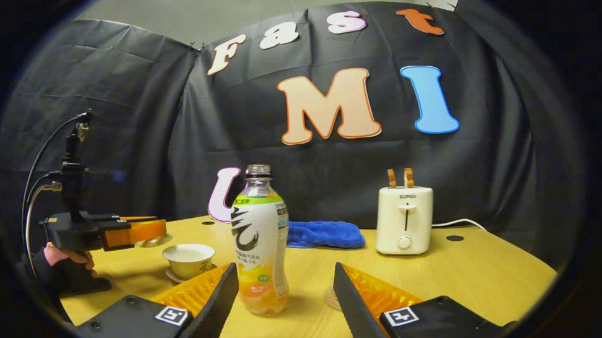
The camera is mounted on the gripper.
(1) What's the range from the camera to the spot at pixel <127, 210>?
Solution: 66.8 cm
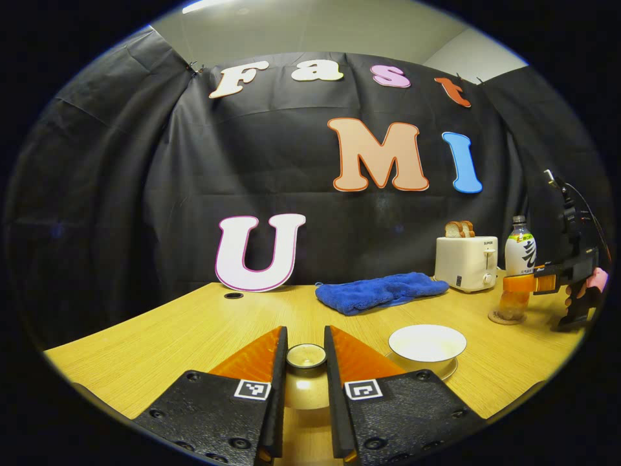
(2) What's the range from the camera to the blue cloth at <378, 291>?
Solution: 40.1 cm
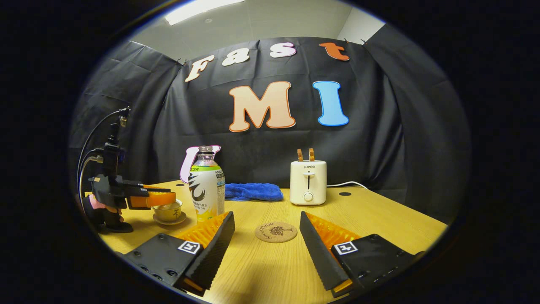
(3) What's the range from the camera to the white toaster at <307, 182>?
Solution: 41.6 cm
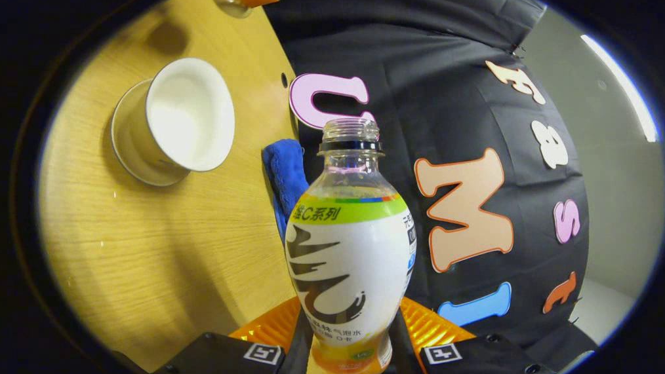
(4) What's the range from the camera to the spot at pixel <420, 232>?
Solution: 56.3 cm
